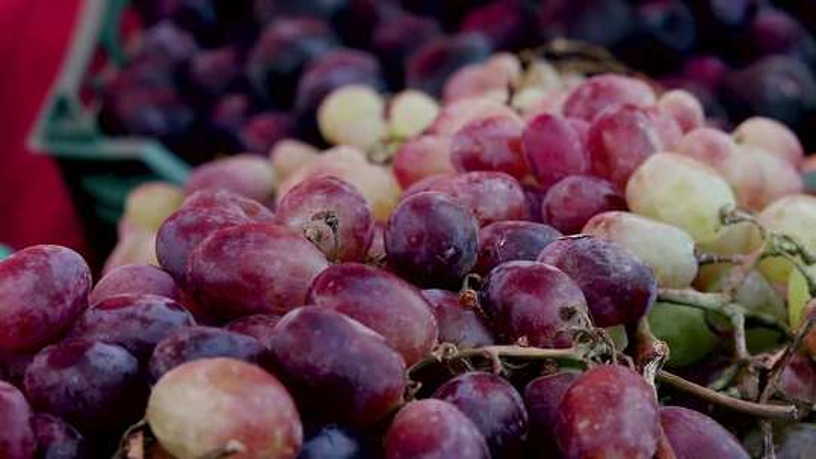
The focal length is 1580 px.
(1) Judging by depth only, is the grape stem at (x=730, y=400) nearer to the viewer than the dark purple grape at (x=337, y=366)? (yes/no)
Solution: no
(2) So which is further, pixel (x=296, y=360) or pixel (x=558, y=252)?
Solution: pixel (x=558, y=252)
(3) Quick one: depth of the grape at (x=251, y=269)?
Solution: 29.0 centimeters
(4) Tell me if pixel (x=327, y=292) is nearer to the camera than 10 centimeters. (yes/no)
Solution: no
(5) Quick one: depth of pixel (x=360, y=292)?
Solution: 27.8 centimeters
(6) distance the grape at (x=251, y=269) and the dark purple grape at (x=337, y=366)
Solution: 3.8 centimeters
(7) For the log: distance between the grape stem at (x=730, y=400) and pixel (x=296, y=360)?
Solution: 8.9 centimeters
